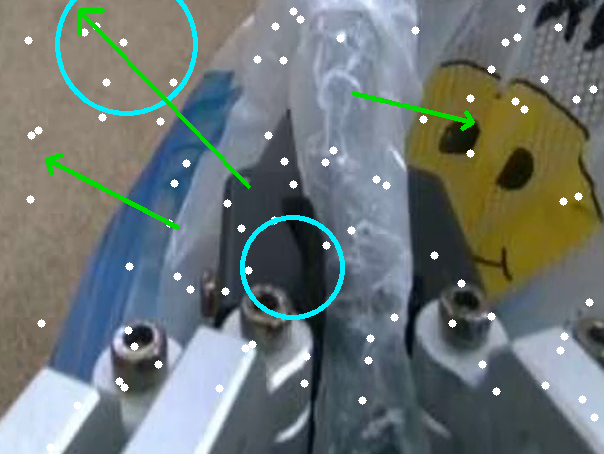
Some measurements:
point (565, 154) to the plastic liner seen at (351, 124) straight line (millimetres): 141
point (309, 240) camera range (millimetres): 107
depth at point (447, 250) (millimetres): 109
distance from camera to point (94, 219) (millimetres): 466
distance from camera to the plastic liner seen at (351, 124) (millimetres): 106
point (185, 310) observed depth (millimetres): 133
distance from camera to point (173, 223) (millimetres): 142
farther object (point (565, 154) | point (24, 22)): point (24, 22)
